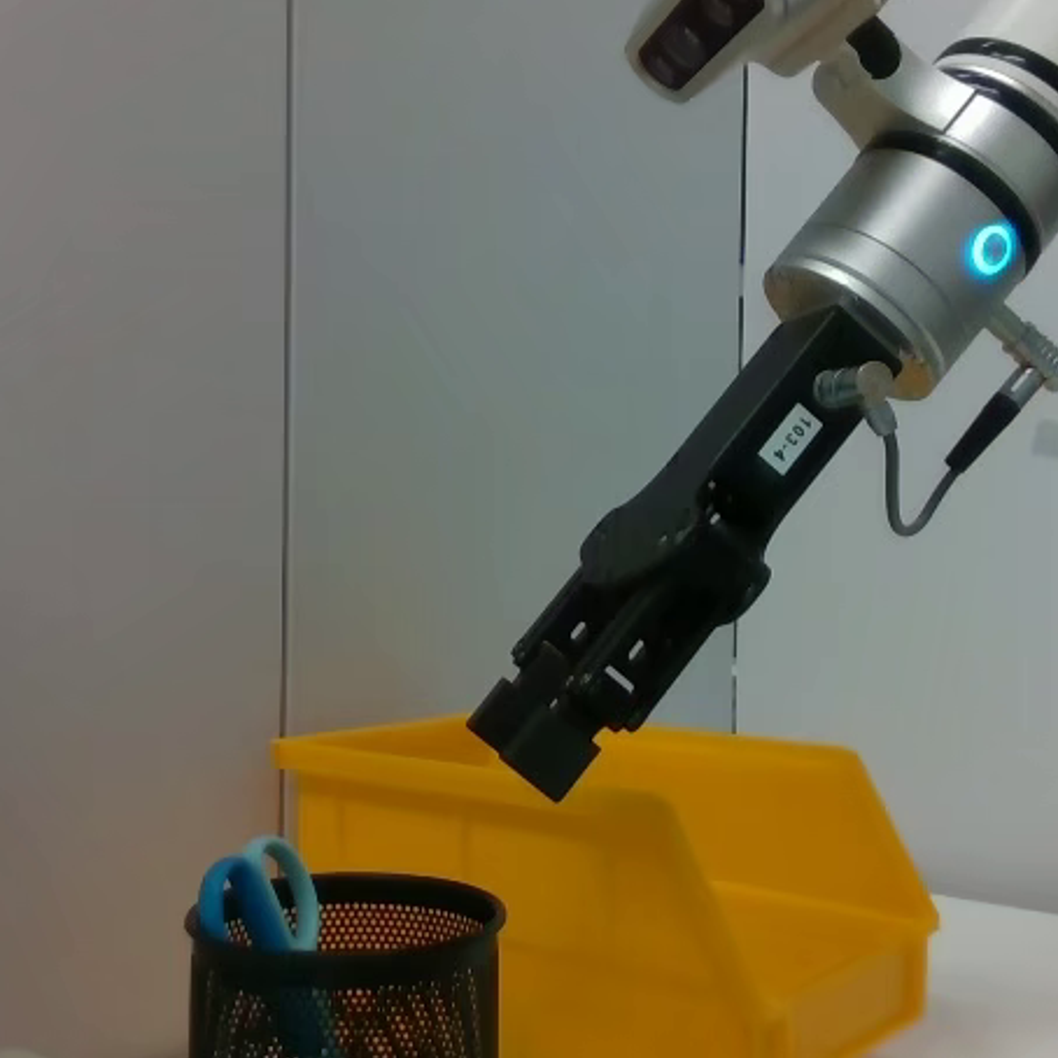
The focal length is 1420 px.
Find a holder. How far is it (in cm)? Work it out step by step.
Pixel: (343, 1012)
Opposite edges: (192, 989), (497, 989)
Size in the image = 497 - 192 = 305 px
True size ~ 7.5 cm
Depth = focal length * true size / size in the image = 1420 * 7.5 / 305 = 34.9 cm
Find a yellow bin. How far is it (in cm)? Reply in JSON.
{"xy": [774, 921], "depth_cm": 56.2}
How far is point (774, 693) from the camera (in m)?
0.898
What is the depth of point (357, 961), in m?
0.329
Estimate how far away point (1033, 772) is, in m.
0.817
